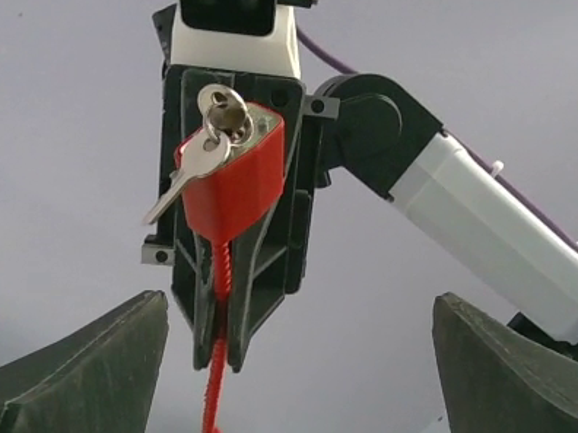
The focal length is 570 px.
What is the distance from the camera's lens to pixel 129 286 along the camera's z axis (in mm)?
723

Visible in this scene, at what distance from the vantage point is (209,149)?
0.160 metres

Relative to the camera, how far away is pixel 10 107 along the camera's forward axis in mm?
679

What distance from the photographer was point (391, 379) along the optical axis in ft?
2.470

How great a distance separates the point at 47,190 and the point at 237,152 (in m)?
0.606

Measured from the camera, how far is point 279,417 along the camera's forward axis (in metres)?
0.761

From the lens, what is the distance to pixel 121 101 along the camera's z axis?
2.230ft

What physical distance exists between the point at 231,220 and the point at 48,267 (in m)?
0.614

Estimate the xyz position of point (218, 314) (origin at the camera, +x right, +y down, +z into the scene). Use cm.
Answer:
(-2.5, 3.4, 20.0)

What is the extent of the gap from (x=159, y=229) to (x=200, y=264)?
3.06 inches

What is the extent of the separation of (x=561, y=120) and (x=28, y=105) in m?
0.637

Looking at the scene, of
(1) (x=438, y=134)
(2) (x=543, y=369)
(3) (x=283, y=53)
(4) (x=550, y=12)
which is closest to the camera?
(2) (x=543, y=369)

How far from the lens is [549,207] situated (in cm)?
69.9

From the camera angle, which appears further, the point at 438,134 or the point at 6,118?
the point at 6,118

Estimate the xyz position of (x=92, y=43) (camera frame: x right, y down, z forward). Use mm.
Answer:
(-226, -200, 666)

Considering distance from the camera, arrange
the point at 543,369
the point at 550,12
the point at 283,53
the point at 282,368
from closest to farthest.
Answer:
the point at 543,369 → the point at 283,53 → the point at 550,12 → the point at 282,368

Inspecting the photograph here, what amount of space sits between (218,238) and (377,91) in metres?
0.181

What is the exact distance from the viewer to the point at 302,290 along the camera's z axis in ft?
2.379

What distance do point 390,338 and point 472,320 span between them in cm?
64.6

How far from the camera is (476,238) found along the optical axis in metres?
0.354

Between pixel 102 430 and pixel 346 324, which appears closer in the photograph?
pixel 102 430

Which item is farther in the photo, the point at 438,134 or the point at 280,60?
the point at 438,134

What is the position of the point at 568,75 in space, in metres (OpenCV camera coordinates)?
(0.335, -0.170, 0.668)
